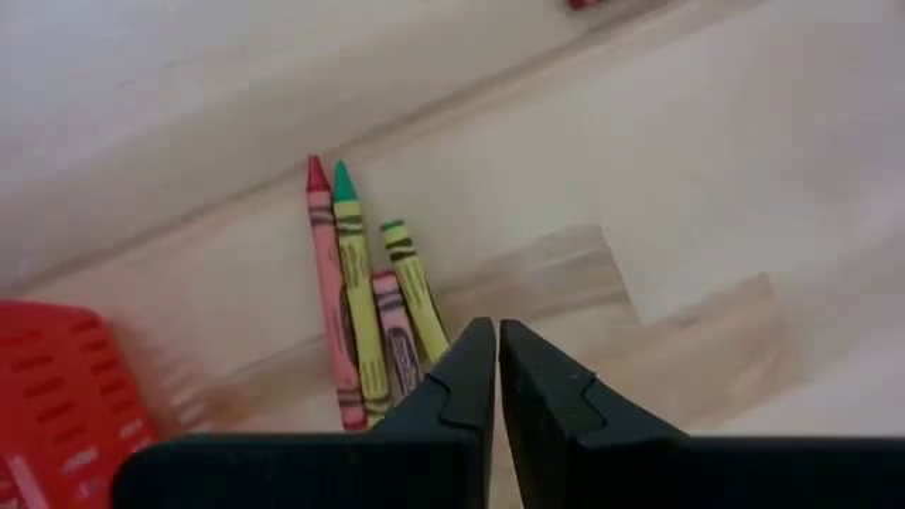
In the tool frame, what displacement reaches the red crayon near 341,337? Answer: Left by 4.8 cm, down by 2.1 cm and forward by 3.7 cm
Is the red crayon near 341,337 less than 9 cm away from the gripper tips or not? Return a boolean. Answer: True
